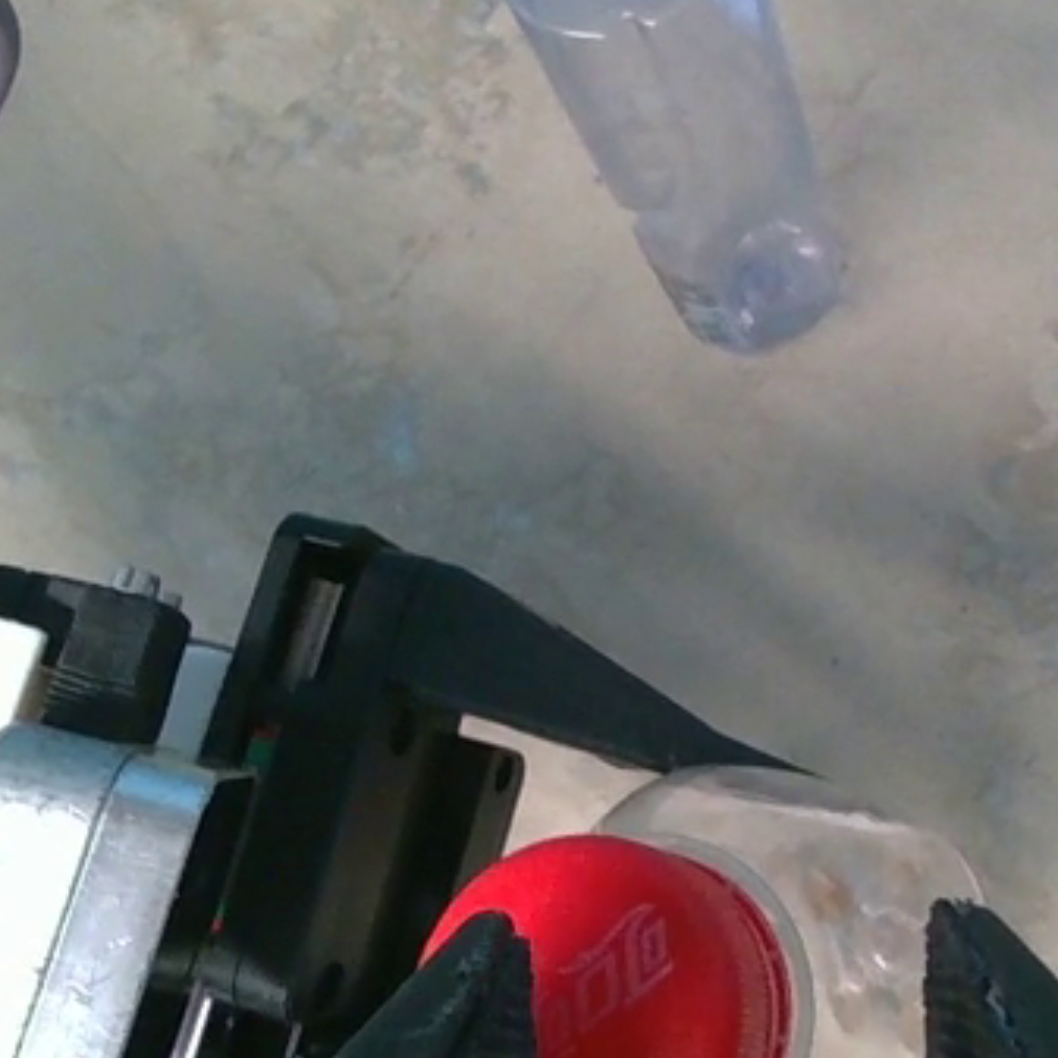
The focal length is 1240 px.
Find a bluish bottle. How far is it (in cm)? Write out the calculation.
Location: (667, 89)
Edge pixels: (560, 98), (782, 41)
Size in pixels = sqrt((782 - 560)**2 + (98 - 41)**2) = 229 px
Real size ~ 5.3 cm
Distance from the camera = focal length * real size / size in pixels = 1240 * 5.3 / 229 = 28.7 cm
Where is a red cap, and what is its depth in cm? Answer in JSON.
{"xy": [616, 1018], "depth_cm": 9.9}
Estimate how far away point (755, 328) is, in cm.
37.3
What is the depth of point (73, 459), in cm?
45.0
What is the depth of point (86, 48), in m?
0.510
